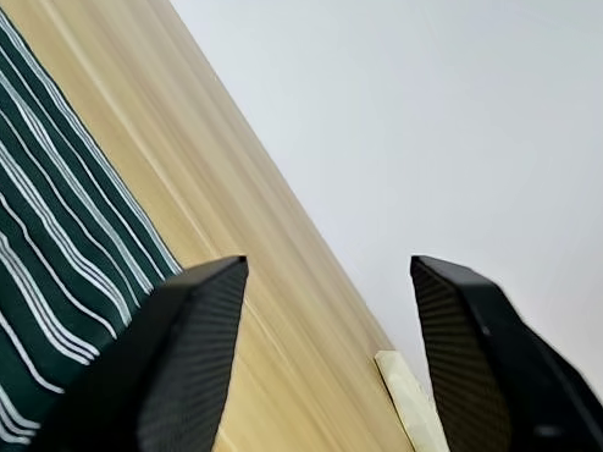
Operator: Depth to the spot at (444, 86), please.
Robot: In camera coordinates, the spot at (444, 86) has a depth of 59.6 centimetres.
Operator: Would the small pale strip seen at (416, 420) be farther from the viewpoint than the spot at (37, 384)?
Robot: Yes
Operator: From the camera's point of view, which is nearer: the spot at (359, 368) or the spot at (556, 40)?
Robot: When the spot at (359, 368) and the spot at (556, 40) are compared by distance to the camera, the closer is the spot at (359, 368).
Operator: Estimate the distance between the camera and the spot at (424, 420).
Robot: The z-distance from the camera to the spot at (424, 420) is 49.1 centimetres.
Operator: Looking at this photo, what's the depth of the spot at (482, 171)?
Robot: The distance from the camera to the spot at (482, 171) is 61.6 centimetres.
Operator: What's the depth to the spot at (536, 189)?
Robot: The camera is separated from the spot at (536, 189) by 61.3 centimetres.
